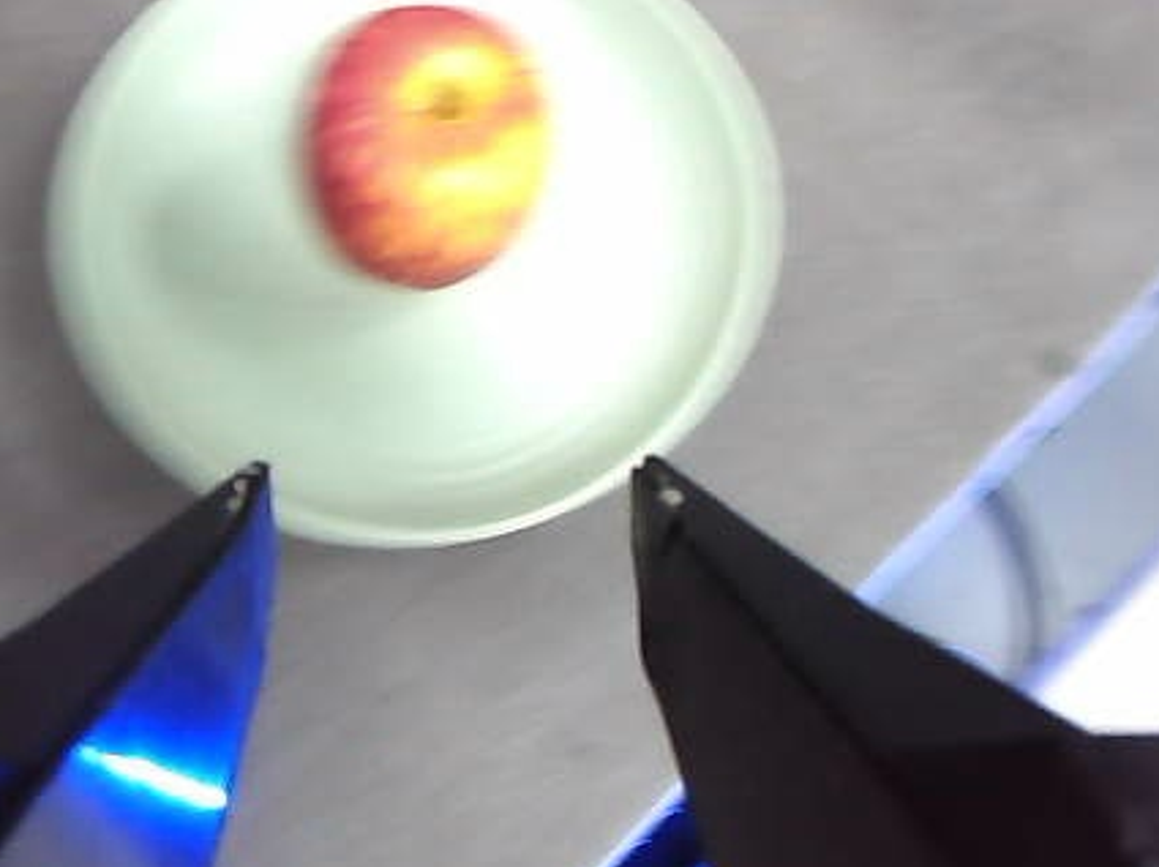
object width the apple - 6 centimetres.
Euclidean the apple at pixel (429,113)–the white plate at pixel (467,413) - 9 centimetres.
